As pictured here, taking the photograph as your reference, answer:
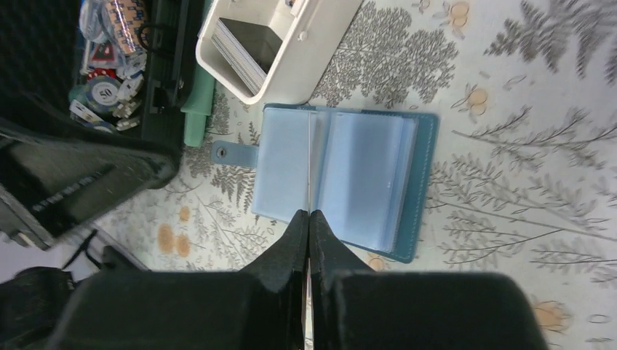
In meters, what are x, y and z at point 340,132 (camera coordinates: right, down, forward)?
(0.023, -0.036, 0.244)

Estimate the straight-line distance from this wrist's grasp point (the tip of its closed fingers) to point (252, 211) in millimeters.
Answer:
146

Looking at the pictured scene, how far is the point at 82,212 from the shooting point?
19.9 cm

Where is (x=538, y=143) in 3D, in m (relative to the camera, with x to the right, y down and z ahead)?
(0.131, -0.020, 0.180)

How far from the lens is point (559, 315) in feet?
0.568

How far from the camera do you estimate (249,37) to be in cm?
27.1

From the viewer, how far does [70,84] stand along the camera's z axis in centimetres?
46.6

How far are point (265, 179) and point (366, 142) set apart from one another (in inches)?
3.77

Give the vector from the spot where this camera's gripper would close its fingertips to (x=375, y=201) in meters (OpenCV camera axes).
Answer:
(0.047, -0.002, 0.079)

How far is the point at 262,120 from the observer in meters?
0.281

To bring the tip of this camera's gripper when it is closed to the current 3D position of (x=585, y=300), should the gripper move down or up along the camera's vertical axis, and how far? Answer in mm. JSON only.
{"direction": "down", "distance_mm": 47}

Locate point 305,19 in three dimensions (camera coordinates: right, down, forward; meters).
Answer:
(-0.004, -0.107, 0.211)

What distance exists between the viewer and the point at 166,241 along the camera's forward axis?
40.7cm

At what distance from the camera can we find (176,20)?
1.090 feet

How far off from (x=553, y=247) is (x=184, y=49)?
12.67 inches

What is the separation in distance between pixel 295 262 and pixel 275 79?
0.170 metres

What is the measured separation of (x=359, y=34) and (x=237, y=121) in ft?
0.497

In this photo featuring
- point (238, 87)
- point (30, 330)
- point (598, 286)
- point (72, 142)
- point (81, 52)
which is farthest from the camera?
point (81, 52)

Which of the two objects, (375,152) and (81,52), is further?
(81,52)

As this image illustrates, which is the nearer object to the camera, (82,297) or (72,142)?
(82,297)

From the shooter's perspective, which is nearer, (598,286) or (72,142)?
(598,286)

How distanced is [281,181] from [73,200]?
0.145 meters

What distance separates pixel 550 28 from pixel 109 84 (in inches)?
16.01

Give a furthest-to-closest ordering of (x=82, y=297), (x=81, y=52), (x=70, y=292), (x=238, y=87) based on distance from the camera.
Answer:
(x=81, y=52) → (x=70, y=292) → (x=238, y=87) → (x=82, y=297)

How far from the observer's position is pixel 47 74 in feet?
1.511

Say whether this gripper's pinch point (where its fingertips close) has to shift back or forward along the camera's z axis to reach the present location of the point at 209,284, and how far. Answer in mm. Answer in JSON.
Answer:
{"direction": "back", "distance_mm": 116}

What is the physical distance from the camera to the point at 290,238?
106 mm
